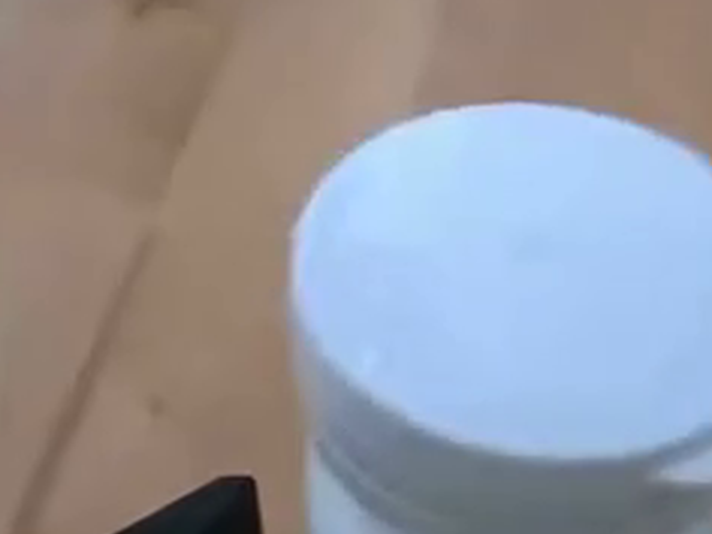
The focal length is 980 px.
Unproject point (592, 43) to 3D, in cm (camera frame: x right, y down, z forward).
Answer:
(5.8, -5.5, 24.1)

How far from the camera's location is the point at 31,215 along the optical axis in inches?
7.88

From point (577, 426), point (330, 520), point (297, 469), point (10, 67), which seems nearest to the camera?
point (577, 426)

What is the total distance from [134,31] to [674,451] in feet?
0.69

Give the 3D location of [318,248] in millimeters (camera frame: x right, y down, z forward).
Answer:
(-3, -1, 73)

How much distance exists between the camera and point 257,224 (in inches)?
7.74

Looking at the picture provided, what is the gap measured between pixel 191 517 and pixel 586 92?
0.535 feet

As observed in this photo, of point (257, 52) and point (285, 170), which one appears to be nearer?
point (285, 170)

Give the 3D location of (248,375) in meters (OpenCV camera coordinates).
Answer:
(-0.018, 0.019, 0.170)

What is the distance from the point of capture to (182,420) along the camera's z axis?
0.535 feet

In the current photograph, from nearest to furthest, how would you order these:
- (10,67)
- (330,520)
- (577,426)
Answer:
1. (577,426)
2. (330,520)
3. (10,67)

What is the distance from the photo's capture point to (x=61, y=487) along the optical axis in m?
0.15

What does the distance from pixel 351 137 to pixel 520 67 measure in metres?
0.05

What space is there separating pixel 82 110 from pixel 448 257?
0.17 m

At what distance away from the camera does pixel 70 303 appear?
18.3 cm

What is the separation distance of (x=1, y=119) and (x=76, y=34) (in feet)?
0.11

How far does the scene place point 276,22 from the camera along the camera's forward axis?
24.8 cm

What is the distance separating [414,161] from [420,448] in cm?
2.5

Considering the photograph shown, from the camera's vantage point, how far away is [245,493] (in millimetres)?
108

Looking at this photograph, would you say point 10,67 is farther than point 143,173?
Yes

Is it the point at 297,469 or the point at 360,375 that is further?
the point at 297,469

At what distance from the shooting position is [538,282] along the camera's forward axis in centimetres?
6.9

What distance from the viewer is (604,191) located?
76 mm
